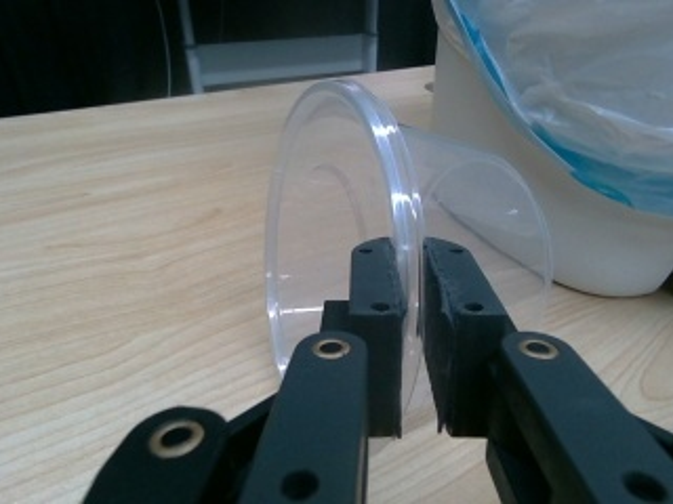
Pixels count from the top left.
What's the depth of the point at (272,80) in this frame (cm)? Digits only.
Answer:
188.8
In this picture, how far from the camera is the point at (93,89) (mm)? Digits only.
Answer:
1801
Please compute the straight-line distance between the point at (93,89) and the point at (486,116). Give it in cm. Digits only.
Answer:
194.2
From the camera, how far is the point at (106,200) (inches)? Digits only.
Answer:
12.2
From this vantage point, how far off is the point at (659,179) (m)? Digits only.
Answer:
0.168
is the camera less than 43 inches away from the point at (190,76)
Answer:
No.
